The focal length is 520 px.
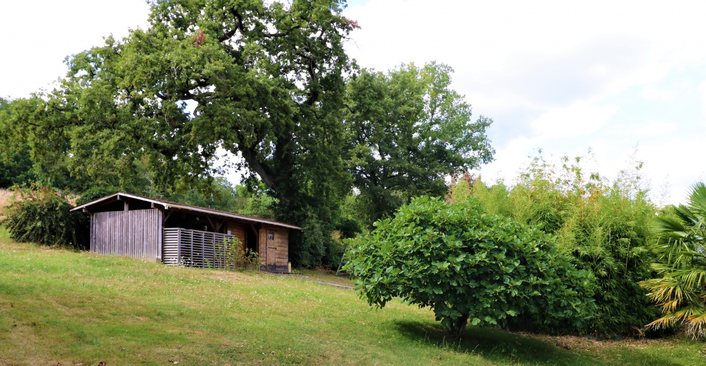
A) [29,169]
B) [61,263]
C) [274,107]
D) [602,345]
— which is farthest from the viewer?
[29,169]

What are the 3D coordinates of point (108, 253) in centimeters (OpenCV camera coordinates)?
(-1101, 317, 2363)

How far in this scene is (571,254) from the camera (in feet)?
45.6

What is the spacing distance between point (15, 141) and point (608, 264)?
2662 cm

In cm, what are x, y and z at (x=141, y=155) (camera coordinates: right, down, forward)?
(-984, -129, 2445)

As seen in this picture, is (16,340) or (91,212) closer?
(16,340)

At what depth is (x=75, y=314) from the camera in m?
10.6

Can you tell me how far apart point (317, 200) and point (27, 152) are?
26384 mm

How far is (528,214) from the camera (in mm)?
14668

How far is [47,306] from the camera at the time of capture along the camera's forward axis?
10.9m

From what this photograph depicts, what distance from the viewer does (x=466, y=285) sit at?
11263mm

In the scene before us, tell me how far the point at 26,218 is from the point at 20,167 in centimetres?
2236

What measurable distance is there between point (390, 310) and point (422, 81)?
3139 cm

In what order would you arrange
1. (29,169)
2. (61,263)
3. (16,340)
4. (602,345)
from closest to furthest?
(16,340) < (602,345) < (61,263) < (29,169)

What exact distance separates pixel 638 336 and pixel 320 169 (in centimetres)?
1842

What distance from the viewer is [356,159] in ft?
113

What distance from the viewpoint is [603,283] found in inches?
542

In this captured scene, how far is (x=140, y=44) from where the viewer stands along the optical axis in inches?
968

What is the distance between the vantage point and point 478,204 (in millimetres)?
12600

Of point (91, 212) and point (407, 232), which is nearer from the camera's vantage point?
point (407, 232)

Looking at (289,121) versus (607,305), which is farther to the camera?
(289,121)

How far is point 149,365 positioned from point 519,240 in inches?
301

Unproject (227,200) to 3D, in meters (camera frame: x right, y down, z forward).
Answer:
(-13.72, 1.91, 57.24)
